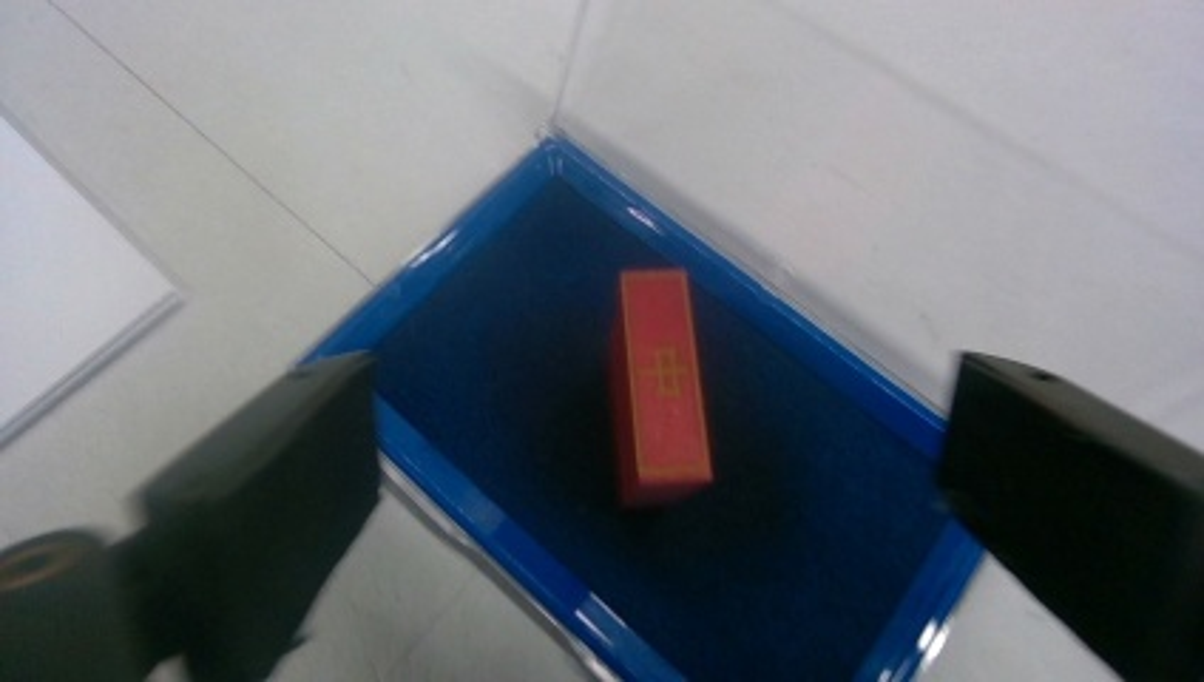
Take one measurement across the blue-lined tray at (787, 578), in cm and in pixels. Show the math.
True span ≈ 8.0 cm
Edges: (544, 606), (774, 299)
Apparent span = √((774 - 544)² + (606 - 299)²) = 384 px
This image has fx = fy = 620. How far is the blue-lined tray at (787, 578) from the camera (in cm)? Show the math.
Depth = focal length · true span / apparent span = 620 · 8.0 / 384 = 12.9 cm
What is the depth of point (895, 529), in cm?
12.5
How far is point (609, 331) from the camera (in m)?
0.138
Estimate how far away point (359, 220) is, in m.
0.162
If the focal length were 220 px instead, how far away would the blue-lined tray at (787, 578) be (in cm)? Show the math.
Depth = focal length · true span / apparent span = 220 · 8.0 / 384 = 4.6 cm
